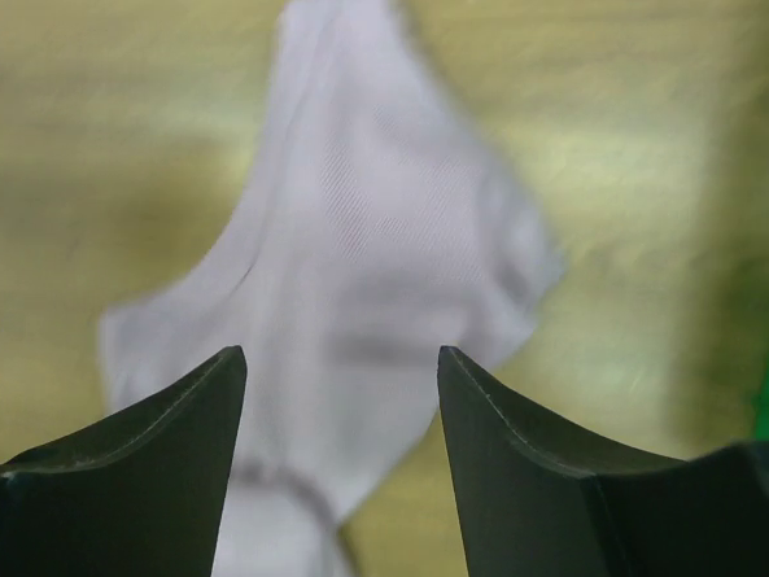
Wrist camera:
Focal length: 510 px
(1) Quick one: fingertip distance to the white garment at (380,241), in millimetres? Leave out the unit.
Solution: 102
